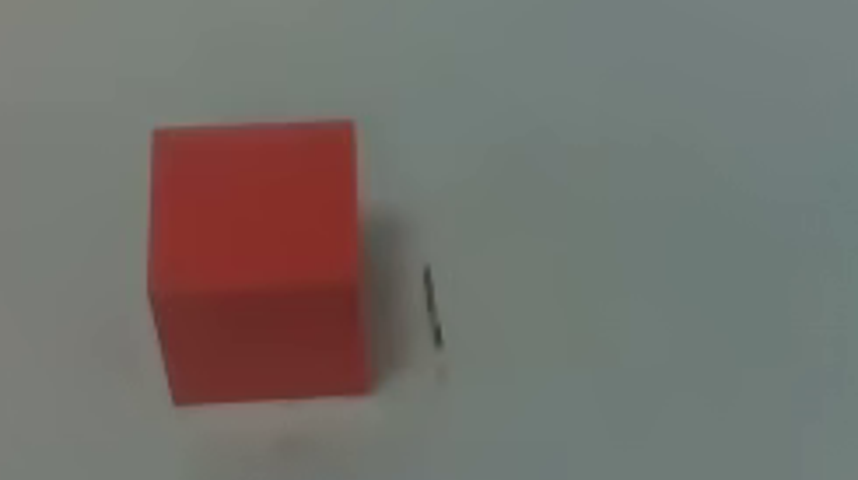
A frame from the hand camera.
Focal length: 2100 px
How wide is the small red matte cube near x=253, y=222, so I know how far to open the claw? That'd be about 3.9 cm.
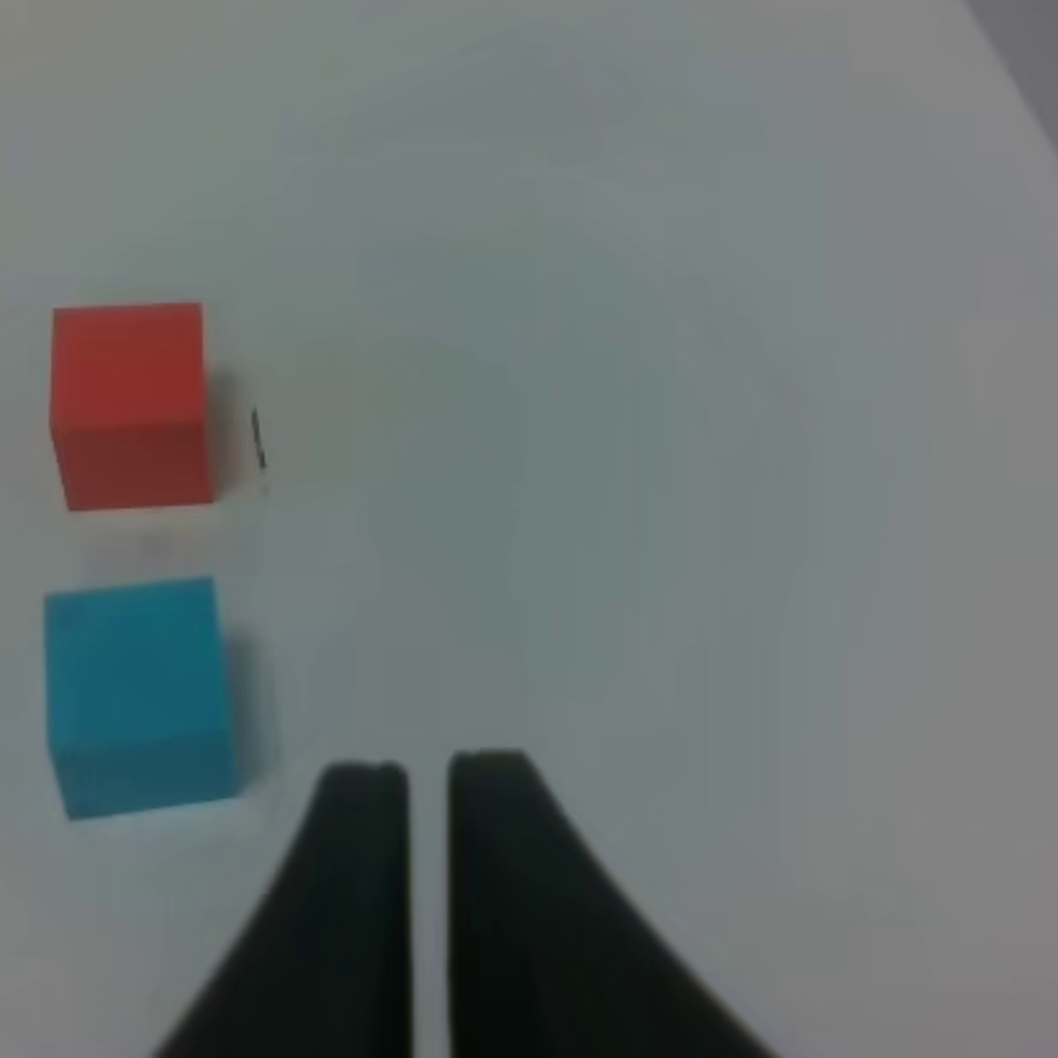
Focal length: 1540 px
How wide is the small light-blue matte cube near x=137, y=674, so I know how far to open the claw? That'd be about 4.1 cm.
